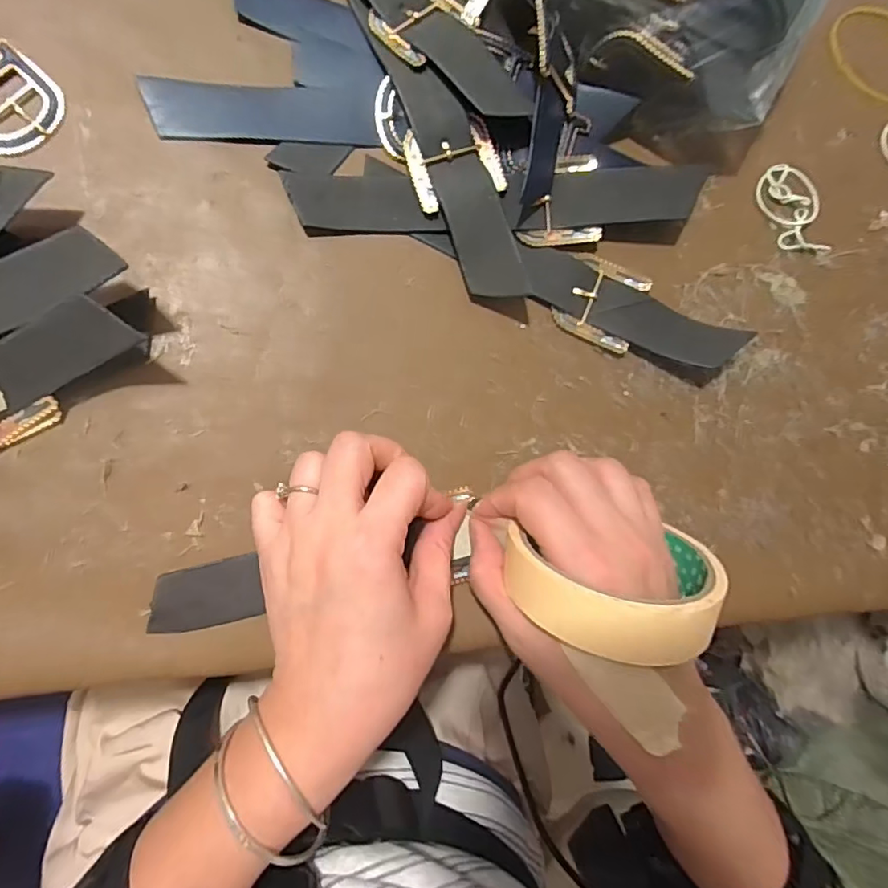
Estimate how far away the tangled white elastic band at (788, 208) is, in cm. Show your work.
Edges: (779, 163), (799, 252)
Actual span ~ 5.5 cm
Span in the image = sqrt((799 - 779)**2 + (252 - 163)**2) = 91 px
Focal length ~ 540 px
Depth = focal length * actual span / span in the image = 540 * 5.5 / 91 = 32.6 cm
